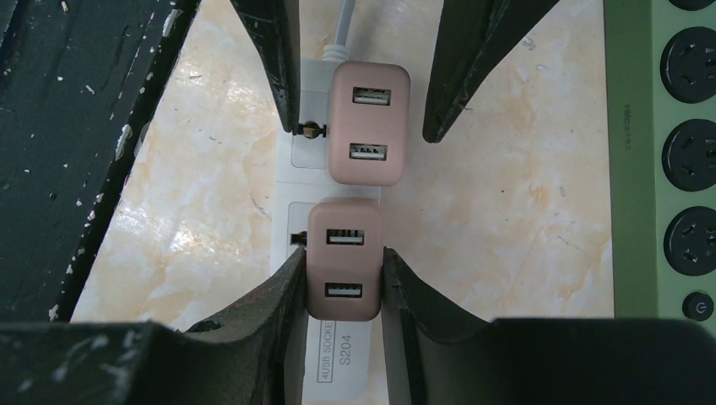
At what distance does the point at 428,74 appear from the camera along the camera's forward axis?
0.196 meters

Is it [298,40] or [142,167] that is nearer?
[298,40]

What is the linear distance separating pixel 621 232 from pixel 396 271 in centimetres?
16.8

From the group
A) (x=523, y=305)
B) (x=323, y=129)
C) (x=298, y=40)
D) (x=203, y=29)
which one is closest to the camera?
(x=298, y=40)

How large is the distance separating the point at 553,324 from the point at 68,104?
222 millimetres

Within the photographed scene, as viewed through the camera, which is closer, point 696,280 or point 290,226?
point 290,226

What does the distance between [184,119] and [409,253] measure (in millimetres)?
137

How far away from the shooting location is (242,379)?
0.190 ft

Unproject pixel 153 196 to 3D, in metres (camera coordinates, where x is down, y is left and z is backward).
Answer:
(-0.005, 0.105, -0.186)

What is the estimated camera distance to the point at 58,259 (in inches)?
7.16

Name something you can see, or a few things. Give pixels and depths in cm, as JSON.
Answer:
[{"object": "outer plug", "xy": [344, 261], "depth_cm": 12.0}]

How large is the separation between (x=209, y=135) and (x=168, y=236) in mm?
57

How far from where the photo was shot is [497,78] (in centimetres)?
19.9

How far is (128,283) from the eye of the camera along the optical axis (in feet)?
0.618

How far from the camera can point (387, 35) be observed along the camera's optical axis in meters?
0.191

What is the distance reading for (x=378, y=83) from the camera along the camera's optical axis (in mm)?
116

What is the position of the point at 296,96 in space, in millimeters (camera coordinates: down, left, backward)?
(-37, 21, -124)

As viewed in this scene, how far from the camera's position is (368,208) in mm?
120
